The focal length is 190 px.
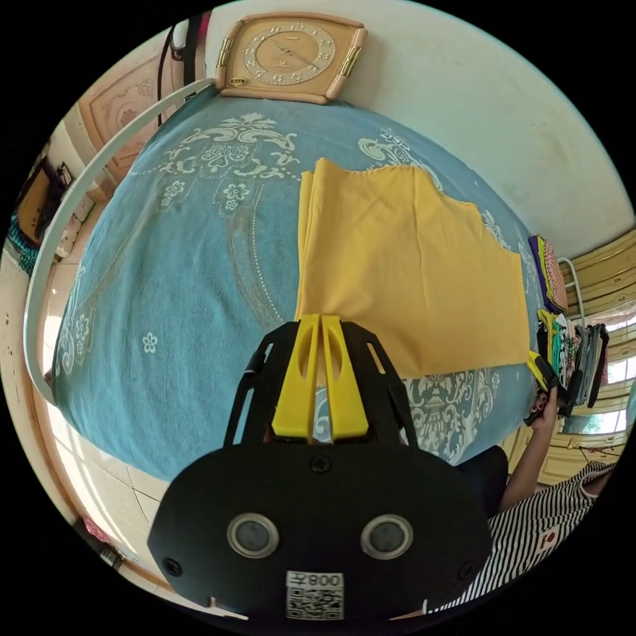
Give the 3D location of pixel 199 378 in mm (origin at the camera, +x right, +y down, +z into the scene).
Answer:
(-144, 65, 190)

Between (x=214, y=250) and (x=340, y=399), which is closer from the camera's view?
(x=340, y=399)

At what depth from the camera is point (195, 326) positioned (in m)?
0.20

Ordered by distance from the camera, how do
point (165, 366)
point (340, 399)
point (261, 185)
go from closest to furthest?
1. point (340, 399)
2. point (165, 366)
3. point (261, 185)

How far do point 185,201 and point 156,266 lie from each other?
11.9 cm

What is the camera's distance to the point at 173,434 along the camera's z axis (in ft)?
0.55

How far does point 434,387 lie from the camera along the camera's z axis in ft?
0.87

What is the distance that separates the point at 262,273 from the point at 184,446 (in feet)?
0.82

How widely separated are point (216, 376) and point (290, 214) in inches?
9.65

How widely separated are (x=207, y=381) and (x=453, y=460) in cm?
45.3

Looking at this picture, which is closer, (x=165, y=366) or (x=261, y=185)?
(x=165, y=366)

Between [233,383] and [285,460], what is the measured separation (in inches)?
7.04

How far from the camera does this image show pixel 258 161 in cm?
25.5

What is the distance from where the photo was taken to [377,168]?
315 millimetres

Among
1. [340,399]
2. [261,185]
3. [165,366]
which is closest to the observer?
[340,399]

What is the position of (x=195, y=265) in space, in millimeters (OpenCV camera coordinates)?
(-166, -78, 208)

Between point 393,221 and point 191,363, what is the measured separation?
1.223ft

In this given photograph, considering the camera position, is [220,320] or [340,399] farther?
[220,320]

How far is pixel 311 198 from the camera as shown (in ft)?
0.81

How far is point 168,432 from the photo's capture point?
0.17m

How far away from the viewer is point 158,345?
18.2 cm

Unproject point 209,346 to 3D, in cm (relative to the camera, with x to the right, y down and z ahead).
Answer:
(-13.3, 2.7, 19.9)

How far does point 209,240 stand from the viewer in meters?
0.22
